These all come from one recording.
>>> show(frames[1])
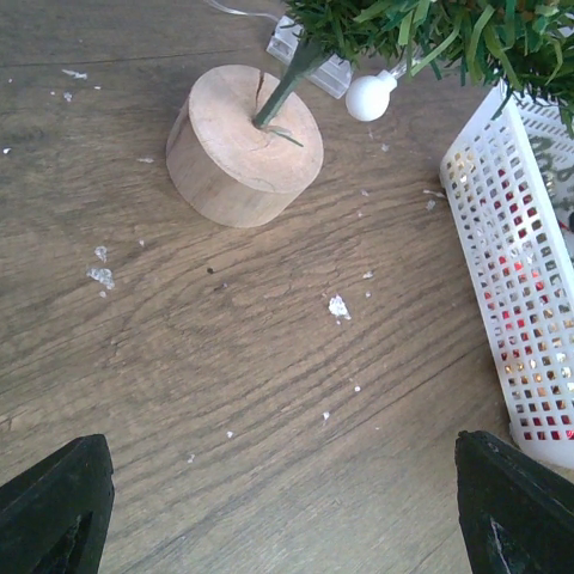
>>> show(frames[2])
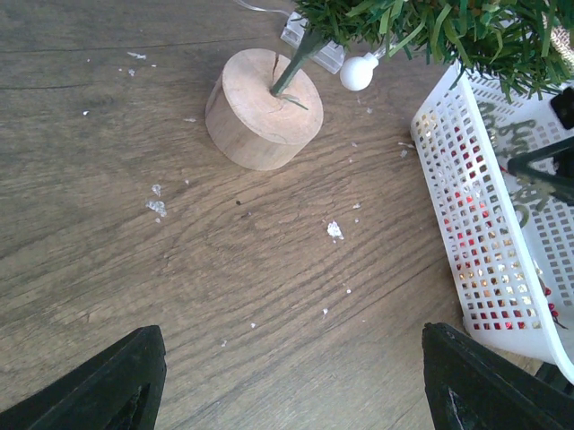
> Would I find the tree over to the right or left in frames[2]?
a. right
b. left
a
